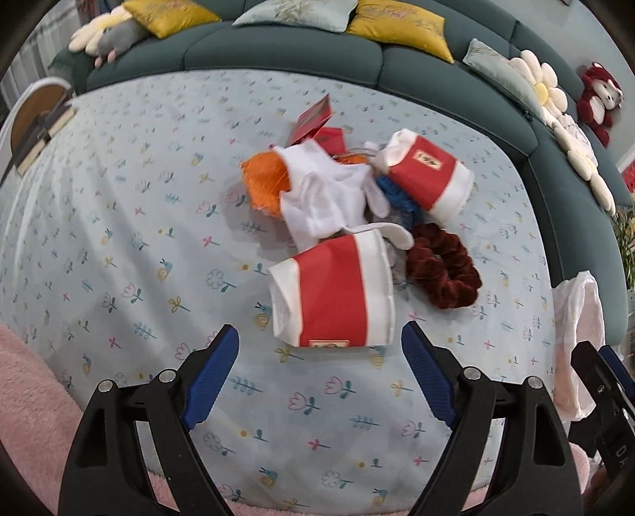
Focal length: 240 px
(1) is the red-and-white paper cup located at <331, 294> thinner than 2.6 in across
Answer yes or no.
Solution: no
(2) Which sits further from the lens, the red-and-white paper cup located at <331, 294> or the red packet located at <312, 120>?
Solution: The farther one is the red packet.
